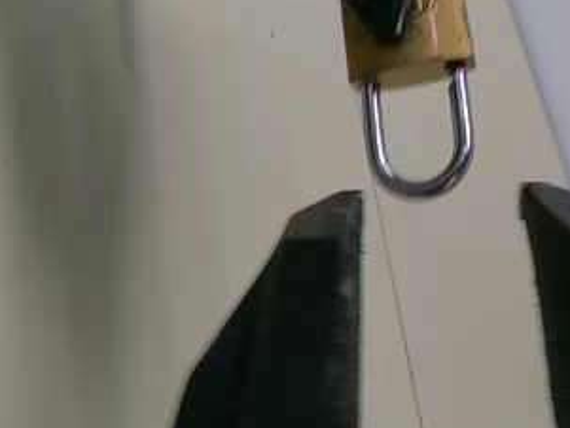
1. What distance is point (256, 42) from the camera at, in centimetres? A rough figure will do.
It's roughly 35 cm from the lens.
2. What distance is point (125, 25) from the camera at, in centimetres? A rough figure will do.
It's roughly 28 cm from the lens.
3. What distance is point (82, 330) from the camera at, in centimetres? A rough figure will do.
It's roughly 22 cm from the lens.
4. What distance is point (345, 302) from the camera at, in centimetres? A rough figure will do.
It's roughly 7 cm from the lens.
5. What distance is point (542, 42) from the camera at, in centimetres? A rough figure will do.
It's roughly 73 cm from the lens.
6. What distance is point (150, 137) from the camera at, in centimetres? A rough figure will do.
It's roughly 27 cm from the lens.
